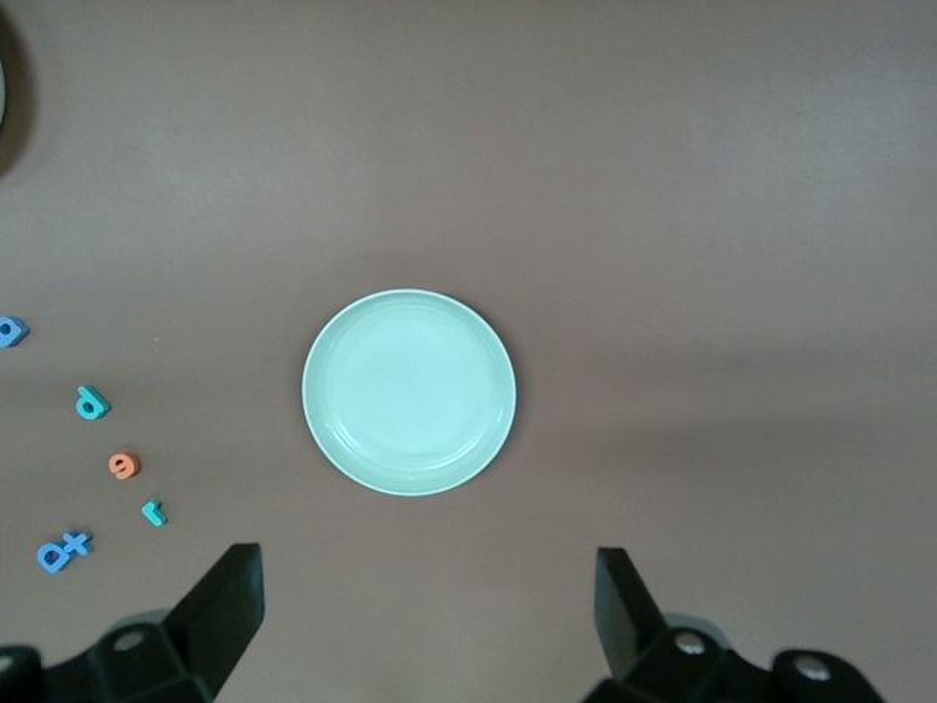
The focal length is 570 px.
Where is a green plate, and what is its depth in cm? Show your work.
Location: (409, 391)
Opposite edges: (302, 392), (517, 392)
Size in pixels = 517 - 302 = 215 px
Physical size ~ 20.1 cm
Depth = focal length * physical size / size in pixels = 570 * 20.1 / 215 = 53.3 cm
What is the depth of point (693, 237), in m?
0.514
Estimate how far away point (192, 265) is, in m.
0.533
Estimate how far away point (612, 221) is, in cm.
51.4
